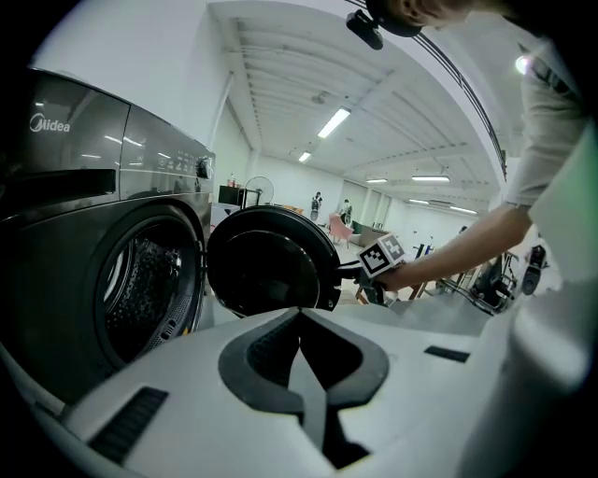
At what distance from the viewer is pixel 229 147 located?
8.612 ft

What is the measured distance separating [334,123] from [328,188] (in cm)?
395.7

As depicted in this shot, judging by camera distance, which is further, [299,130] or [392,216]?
[392,216]

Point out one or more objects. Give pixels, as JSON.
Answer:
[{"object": "door", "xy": [271, 271]}]

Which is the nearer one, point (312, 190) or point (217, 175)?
point (217, 175)

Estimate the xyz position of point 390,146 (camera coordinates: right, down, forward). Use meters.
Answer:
(2.312, -2.341, 2.820)

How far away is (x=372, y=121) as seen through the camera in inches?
84.39

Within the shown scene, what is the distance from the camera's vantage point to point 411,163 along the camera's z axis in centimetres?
318.2

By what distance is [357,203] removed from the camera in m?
6.202

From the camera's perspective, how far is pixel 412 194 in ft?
17.329

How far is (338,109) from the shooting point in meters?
1.724

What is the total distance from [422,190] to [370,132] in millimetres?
4364

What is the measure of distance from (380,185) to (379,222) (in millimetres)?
1756

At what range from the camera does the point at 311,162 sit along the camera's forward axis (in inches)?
220.78

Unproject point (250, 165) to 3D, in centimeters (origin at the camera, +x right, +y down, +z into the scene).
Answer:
(-183.4, -282.5, 496.0)

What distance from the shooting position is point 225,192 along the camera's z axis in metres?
2.253

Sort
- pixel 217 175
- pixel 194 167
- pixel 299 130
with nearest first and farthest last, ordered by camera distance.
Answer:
pixel 194 167, pixel 217 175, pixel 299 130

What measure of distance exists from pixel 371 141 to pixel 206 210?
409.9cm
